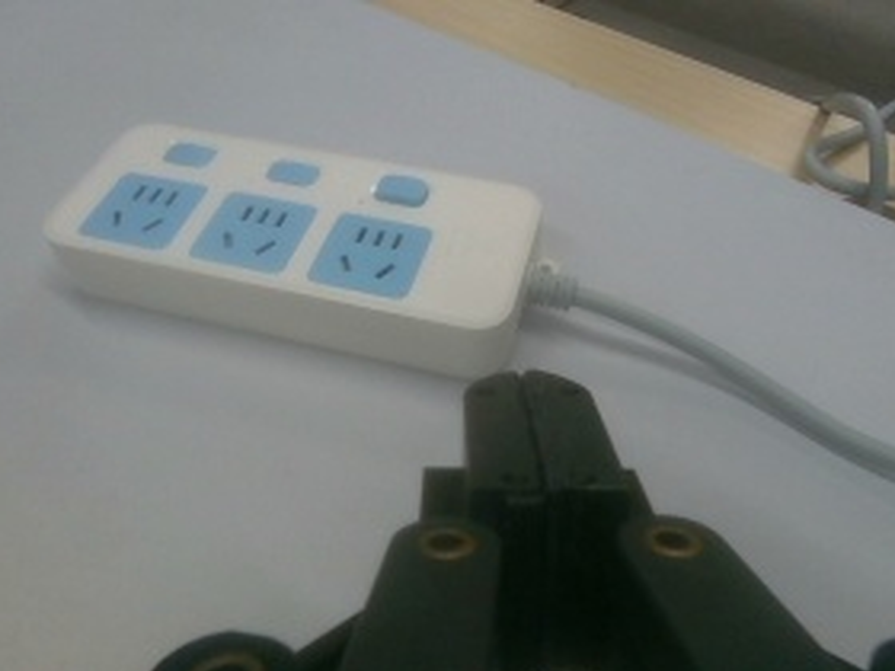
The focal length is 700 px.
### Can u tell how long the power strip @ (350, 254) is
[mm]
Roughly 166 millimetres

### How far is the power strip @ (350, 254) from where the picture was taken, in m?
Roughly 0.233 metres

